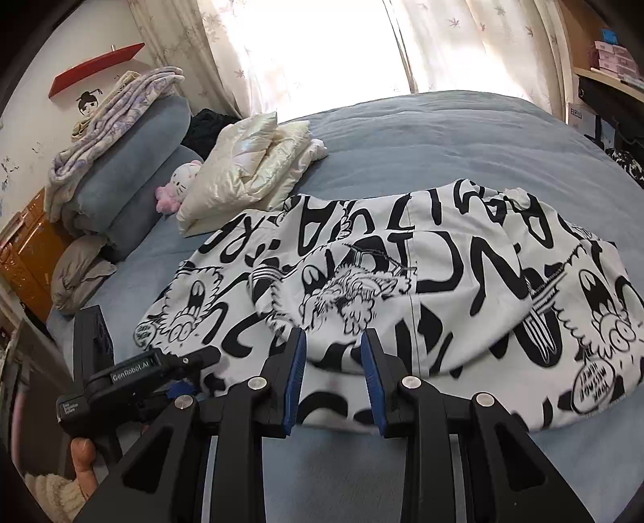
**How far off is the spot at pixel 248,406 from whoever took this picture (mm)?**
66 mm

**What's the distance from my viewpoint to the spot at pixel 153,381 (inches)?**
6.4 in

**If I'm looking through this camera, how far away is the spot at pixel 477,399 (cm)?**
6.2 cm

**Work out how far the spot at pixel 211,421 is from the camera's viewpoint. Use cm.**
6.1 cm

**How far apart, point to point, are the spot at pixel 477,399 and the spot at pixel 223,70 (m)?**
1.972 m

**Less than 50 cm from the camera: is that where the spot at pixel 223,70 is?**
No

